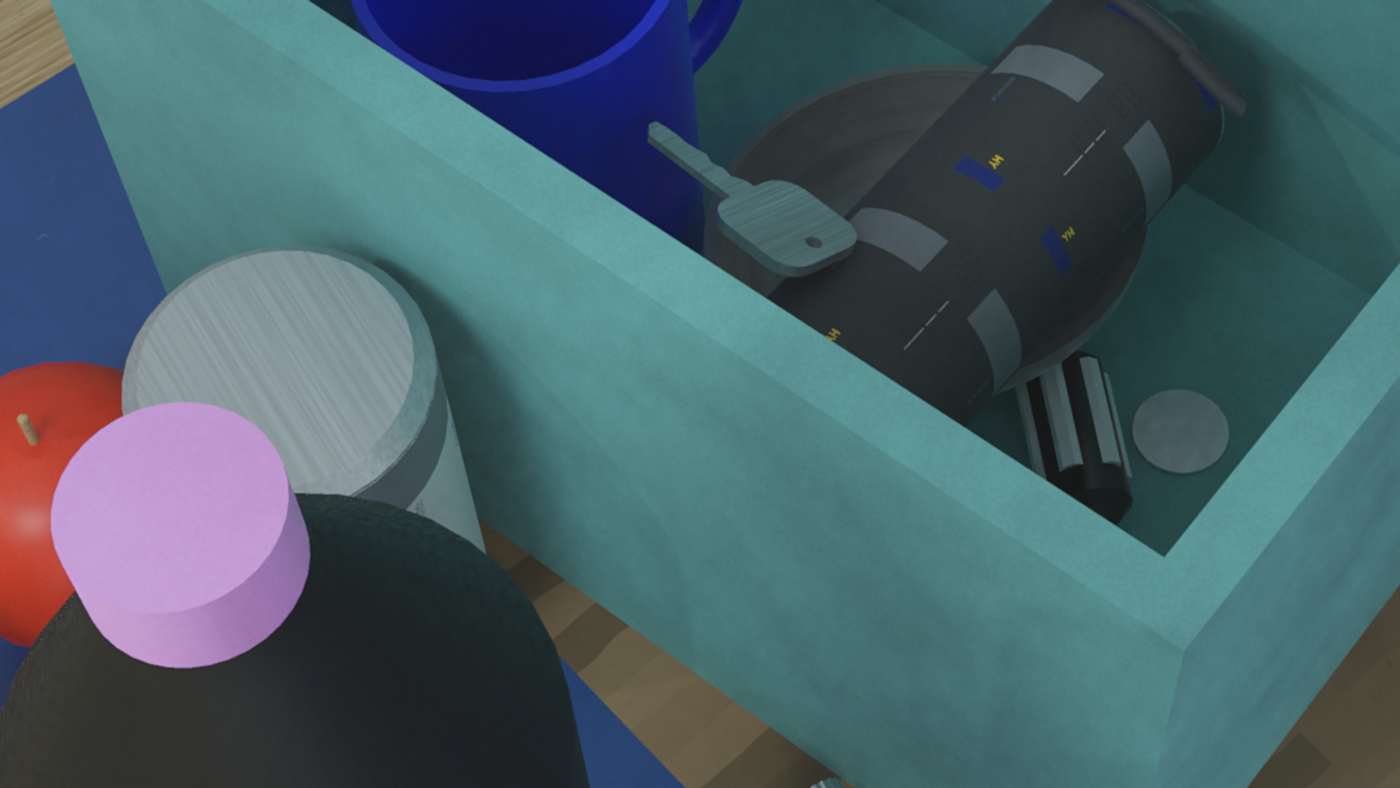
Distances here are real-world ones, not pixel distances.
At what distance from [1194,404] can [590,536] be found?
0.523 feet

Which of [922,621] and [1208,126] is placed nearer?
[922,621]

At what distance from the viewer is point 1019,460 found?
70.0cm

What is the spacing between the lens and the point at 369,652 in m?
0.379

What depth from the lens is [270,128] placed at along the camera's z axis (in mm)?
600

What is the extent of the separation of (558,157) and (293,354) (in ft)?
0.308

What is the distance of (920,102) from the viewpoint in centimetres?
73.5

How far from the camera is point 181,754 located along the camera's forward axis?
0.371m

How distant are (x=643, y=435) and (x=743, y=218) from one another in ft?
0.198

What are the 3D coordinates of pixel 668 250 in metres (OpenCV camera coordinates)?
(-0.006, -0.027, 0.537)

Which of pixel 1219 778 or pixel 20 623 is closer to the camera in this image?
pixel 1219 778

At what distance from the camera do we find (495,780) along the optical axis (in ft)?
1.313

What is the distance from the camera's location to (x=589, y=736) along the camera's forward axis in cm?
67.1

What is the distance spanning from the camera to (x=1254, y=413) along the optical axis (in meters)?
0.703

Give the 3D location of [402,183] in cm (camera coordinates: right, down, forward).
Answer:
(-6.1, -4.3, 57.3)

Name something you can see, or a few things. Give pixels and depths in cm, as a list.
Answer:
- screwdriver (1078,435): 67.8 cm
- key (765,213): 62.1 cm

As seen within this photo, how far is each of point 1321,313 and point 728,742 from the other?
19.0cm

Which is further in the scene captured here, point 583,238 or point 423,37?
point 423,37
